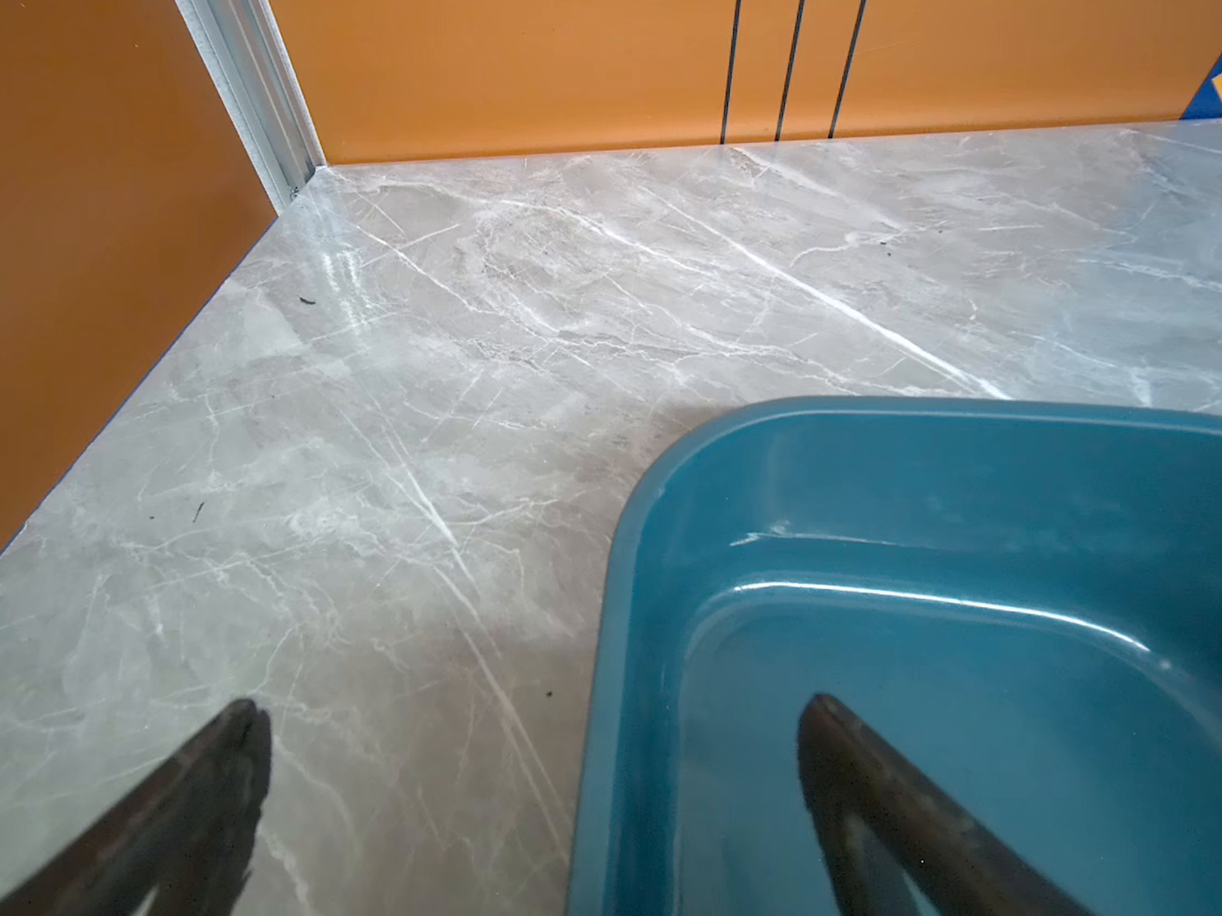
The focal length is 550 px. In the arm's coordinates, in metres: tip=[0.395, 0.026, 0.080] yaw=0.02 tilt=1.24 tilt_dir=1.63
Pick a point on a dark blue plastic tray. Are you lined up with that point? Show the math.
Dark blue plastic tray: at (1054, 585)
Spot straight below the gripper: (557, 820)
Gap right in the image: about 0.137 m
Gap up in the image: about 0.042 m
Image right, in the arm's axes = (cos(yaw), sin(yaw)) = (cos(0.02), sin(0.02)) = (1.000, 0.020)
Image up, in the arm's axes = (-sin(yaw), cos(yaw)) = (-0.020, 1.000)
Move = gap right * image right + gap up * image up = 0.137 * (1.000, 0.020) + 0.042 * (-0.020, 1.000) = (0.136, 0.045) m
Target = tip + move = (0.395, 0.026) + (0.136, 0.045) = (0.531, 0.071) m
Distance to move = sqrt(0.136^2 + 0.045^2) = 0.143 m
Lined up (within 0.02 m)? 0.143 >= 0.02, so no
